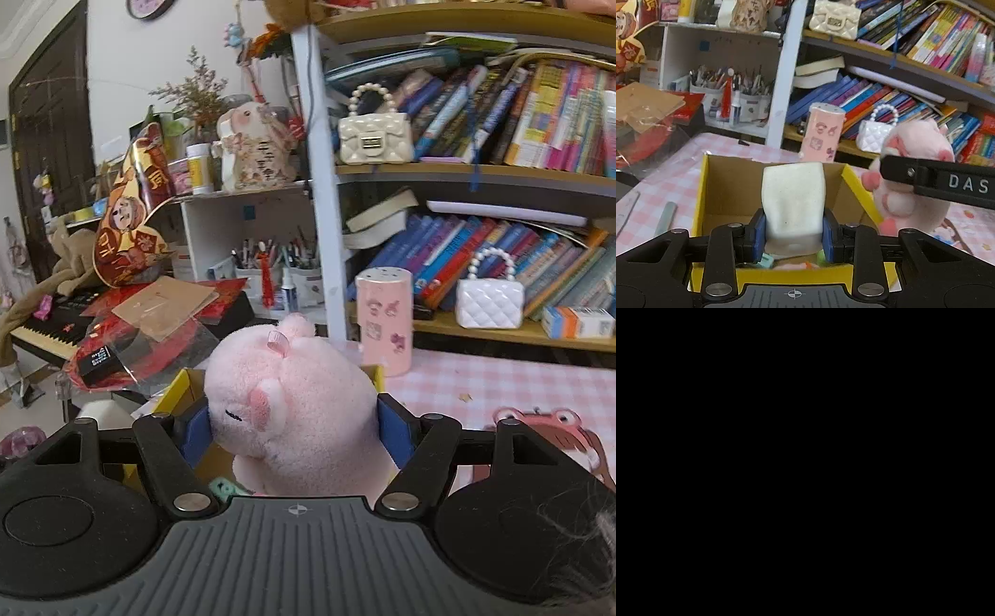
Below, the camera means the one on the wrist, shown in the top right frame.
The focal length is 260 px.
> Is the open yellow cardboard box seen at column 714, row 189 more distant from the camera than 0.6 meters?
no
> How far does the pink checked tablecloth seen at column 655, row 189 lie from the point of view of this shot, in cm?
43.6 centimeters from the camera.
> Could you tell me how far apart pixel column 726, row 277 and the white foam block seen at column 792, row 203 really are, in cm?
Just about 6.7 centimeters.
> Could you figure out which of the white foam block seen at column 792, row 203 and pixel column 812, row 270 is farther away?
Pixel column 812, row 270 is deeper.
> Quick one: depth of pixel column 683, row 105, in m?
Roughly 0.664 meters from the viewpoint.
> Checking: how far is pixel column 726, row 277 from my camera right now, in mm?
65 millimeters or so.
